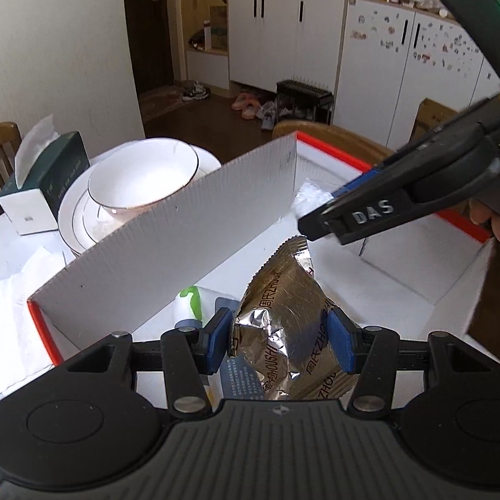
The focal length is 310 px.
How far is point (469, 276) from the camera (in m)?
0.212
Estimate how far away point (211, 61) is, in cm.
229.6
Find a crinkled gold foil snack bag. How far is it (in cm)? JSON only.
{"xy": [287, 319], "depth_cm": 13.0}
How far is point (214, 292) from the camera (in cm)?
22.0
